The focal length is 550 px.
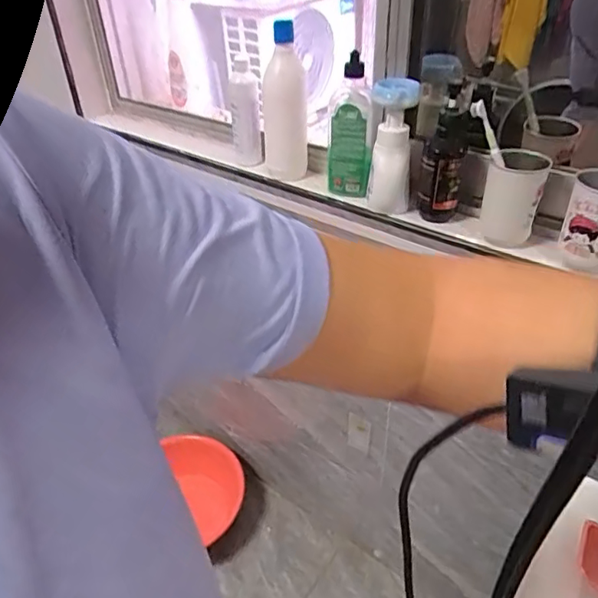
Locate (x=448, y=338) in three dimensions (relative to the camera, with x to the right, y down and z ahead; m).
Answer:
(0.071, 0.019, 0.258)

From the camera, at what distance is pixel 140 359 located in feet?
0.762

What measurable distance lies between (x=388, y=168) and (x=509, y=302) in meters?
0.684

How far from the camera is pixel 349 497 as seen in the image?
1.421 m

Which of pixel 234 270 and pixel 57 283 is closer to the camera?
pixel 57 283

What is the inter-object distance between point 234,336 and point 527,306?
13.0cm

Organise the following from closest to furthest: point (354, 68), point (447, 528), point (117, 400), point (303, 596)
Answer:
1. point (117, 400)
2. point (354, 68)
3. point (447, 528)
4. point (303, 596)

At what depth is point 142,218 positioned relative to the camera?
0.221m

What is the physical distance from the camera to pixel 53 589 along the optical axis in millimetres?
209

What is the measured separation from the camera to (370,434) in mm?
1209

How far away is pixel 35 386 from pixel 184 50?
4.059 ft

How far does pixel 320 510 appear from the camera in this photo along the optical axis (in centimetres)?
153.8

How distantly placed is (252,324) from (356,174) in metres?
0.727

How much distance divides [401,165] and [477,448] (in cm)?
53.6

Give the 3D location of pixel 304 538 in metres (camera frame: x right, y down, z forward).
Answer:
(0.016, 0.663, 1.518)

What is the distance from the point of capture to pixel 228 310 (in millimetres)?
232

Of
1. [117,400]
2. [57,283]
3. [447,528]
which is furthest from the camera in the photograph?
[447,528]

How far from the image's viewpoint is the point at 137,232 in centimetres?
21.9

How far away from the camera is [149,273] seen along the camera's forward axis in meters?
0.222

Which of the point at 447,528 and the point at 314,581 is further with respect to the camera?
the point at 314,581

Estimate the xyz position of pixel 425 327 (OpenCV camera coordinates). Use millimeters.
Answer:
(61, 14, 263)

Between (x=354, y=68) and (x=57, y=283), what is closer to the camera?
(x=57, y=283)

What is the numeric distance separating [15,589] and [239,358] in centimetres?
11.8
